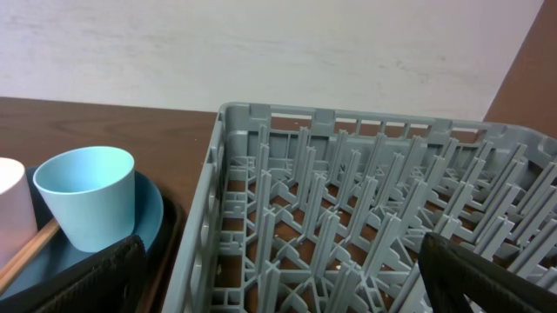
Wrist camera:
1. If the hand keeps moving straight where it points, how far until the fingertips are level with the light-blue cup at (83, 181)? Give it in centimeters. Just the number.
16.9
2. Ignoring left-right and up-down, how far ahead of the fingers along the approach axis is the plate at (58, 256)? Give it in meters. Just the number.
0.127
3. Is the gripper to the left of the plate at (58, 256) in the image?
No.
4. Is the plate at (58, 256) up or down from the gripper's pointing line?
down
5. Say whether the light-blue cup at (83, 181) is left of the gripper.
Yes.
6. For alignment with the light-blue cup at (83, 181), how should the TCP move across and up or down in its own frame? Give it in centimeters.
19.2 left, then 6.8 down
